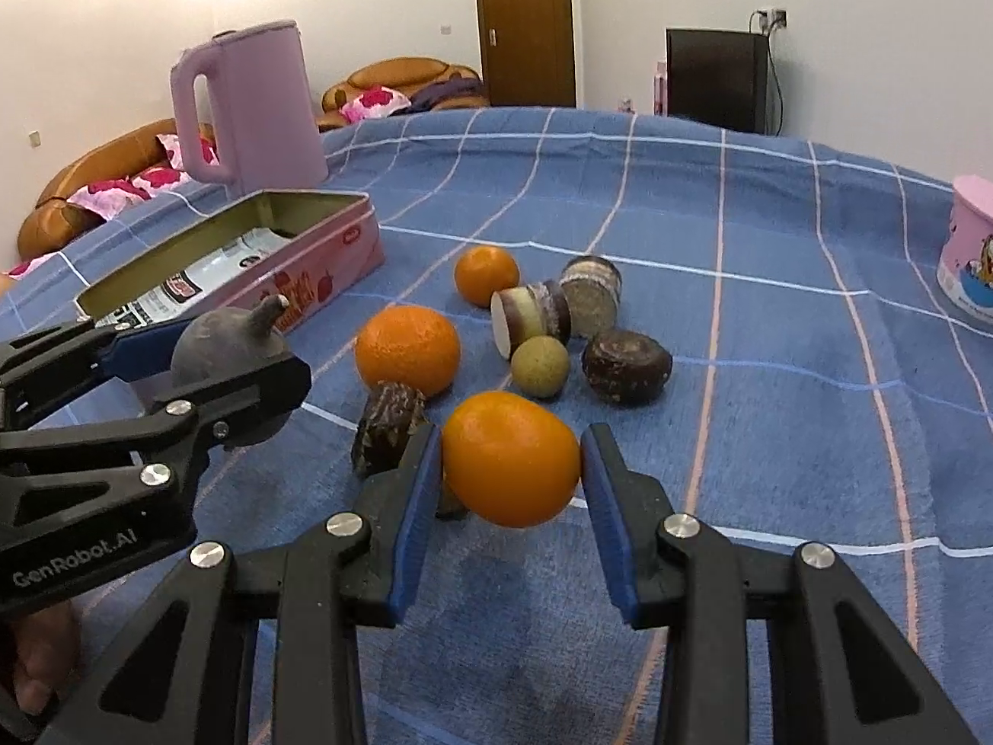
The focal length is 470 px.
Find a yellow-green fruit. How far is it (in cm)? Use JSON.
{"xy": [542, 362], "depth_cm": 19.2}
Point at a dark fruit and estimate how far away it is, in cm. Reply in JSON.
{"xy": [627, 369], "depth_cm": 18.0}
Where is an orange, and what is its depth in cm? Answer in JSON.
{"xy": [509, 455], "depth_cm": 10.7}
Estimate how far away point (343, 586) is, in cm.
6.3
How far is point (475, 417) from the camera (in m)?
0.117
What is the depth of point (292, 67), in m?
0.449
